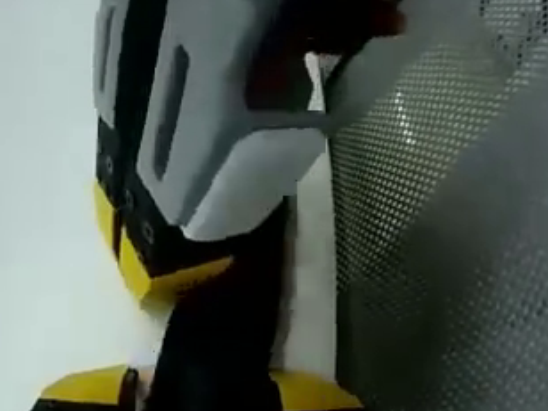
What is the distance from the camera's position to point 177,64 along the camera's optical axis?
0.209 ft

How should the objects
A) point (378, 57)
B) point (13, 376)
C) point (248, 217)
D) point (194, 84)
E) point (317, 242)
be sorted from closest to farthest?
point (194, 84)
point (248, 217)
point (13, 376)
point (317, 242)
point (378, 57)

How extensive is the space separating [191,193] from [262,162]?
0.014 m

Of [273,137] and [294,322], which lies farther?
[294,322]

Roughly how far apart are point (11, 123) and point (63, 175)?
0.061 metres

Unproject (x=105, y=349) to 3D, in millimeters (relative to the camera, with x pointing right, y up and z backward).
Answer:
(-60, -55, -123)

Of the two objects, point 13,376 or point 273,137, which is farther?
point 13,376

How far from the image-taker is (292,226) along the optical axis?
0.549 feet

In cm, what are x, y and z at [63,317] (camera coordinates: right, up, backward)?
(-8.0, -4.6, -12.6)

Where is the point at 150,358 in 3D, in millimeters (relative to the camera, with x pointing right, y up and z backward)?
(-43, -57, -125)

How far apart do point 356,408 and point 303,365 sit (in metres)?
0.051

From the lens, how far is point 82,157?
6.74 inches

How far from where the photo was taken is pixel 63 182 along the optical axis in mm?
161

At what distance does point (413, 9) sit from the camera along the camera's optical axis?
0.175 metres

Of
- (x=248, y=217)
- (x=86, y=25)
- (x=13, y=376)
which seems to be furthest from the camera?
(x=86, y=25)

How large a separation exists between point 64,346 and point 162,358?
0.149ft

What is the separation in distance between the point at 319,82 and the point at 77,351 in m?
0.200

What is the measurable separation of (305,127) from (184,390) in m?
0.080

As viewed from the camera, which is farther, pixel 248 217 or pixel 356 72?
pixel 356 72

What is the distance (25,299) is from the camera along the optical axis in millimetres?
126

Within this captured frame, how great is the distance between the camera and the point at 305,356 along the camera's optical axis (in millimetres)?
135

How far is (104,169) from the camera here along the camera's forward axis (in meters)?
0.113

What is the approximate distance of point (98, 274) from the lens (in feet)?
0.456
